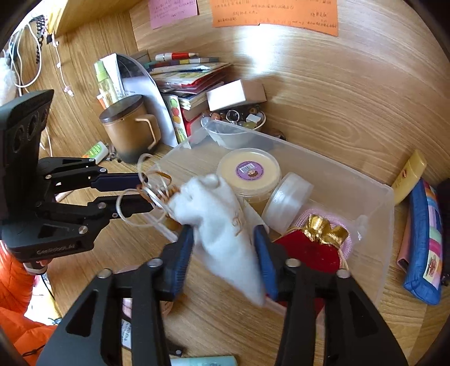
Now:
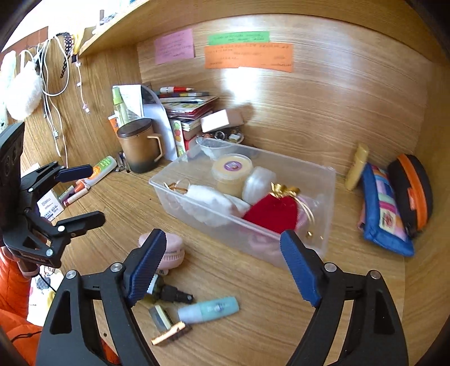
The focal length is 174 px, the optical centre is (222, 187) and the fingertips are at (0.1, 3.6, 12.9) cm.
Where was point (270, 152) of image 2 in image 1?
[305, 150]
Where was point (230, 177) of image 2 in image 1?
[246, 192]
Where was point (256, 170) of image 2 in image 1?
[287, 180]
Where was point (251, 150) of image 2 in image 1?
[278, 143]
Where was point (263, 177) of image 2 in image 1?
[297, 192]
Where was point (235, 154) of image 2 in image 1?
[253, 149]
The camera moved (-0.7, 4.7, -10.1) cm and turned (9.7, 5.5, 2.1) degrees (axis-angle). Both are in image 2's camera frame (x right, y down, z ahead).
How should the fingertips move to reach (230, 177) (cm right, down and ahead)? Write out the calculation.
Match in image 1: (246, 192)
Lens distortion: small
Without the rotation = (246, 192) rotated by (-9.7, -5.5, -2.1) degrees = (230, 221)
Parallax in y = 221 − 177 = 44 px
Pixels from centre = 221 − 187 = 34 px
Depth = (focal length × move down − pixels from centre × move ahead) / parallax = (174 × 4.7 − 34 × (-10.1)) / 44 = (817.8 − (-343.4)) / 44 = 1161.2 / 44 = 26.4 cm
Right of the camera = (x − centre x) × depth / focal length = (230 − 222) × 26.4 / 174 = 1.2 cm
Down from the camera = (y − centre y) × depth / focal length = (177 − 187) × 26.4 / 174 = -1.5 cm
Offset = (right, down, depth) − fingertips = (1.2, -1.5, 26.4) − (0.1, 3.6, 12.9) = (1.1, -5.1, 13.5) cm
Would closing now pinch that exact spot? no
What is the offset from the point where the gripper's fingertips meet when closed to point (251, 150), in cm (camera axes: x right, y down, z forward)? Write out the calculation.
Match in image 1: (278, 143)
Lens distortion: small
Without the rotation = (278, 143) rotated by (-9.7, -5.5, -2.1) degrees = (258, 172)
Parallax in y = 172 − 150 = 22 px
Pixels from centre = 172 − 187 = -15 px
Depth = (focal length × move down − pixels from centre × move ahead) / parallax = (174 × 4.7 − (-15) × (-10.1)) / 22 = (817.8 − 151.5) / 22 = 666.3 / 22 = 30.3 cm
Right of the camera ≈ 5.3 cm
Down from the camera ≈ -6.6 cm
Offset = (right, down, depth) − fingertips = (5.3, -6.6, 30.3) − (0.1, 3.6, 12.9) = (5.2, -10.2, 17.4) cm
Would closing now pinch that exact spot? no
